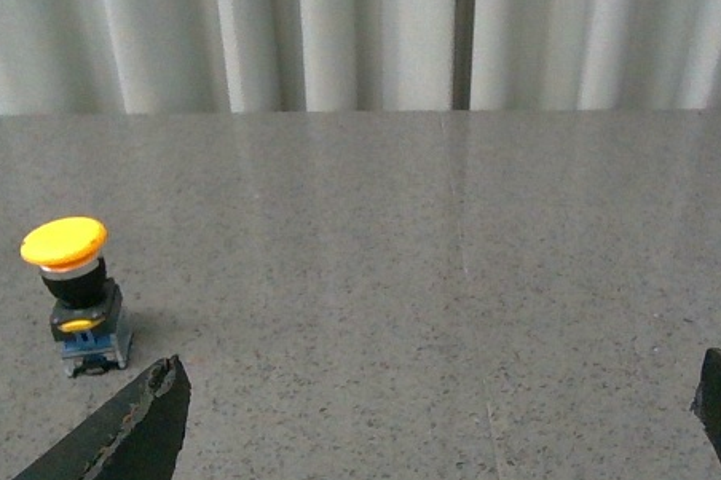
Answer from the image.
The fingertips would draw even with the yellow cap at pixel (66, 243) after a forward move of 180 mm.
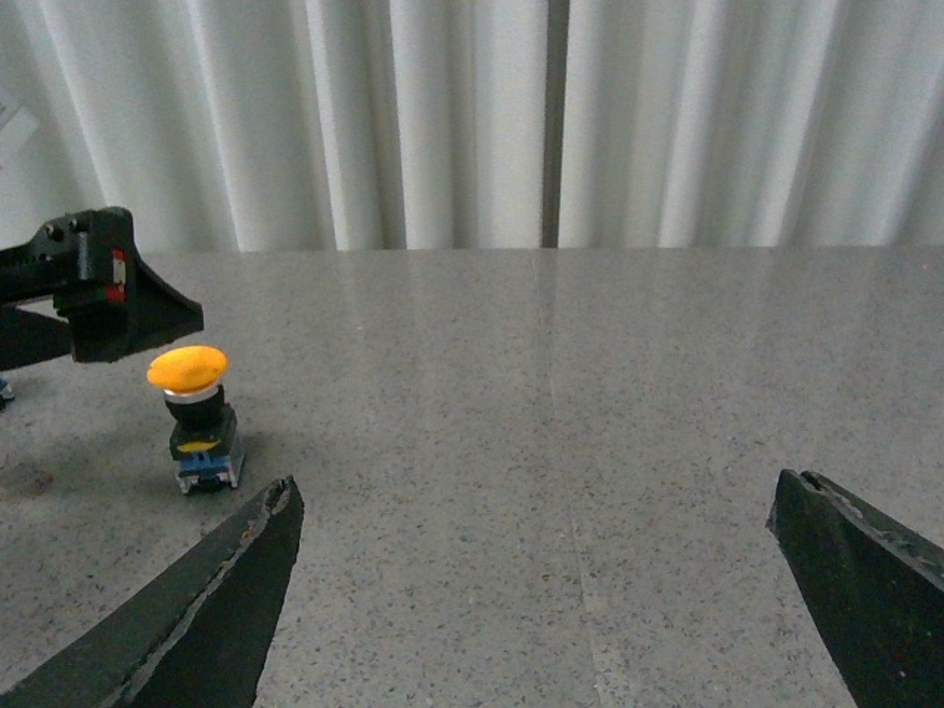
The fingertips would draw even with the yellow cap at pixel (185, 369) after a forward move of 182 mm.
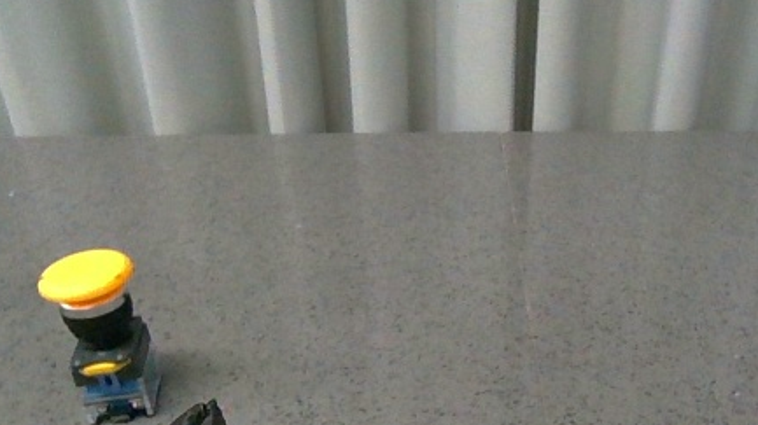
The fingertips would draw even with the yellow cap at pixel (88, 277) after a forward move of 180 mm.
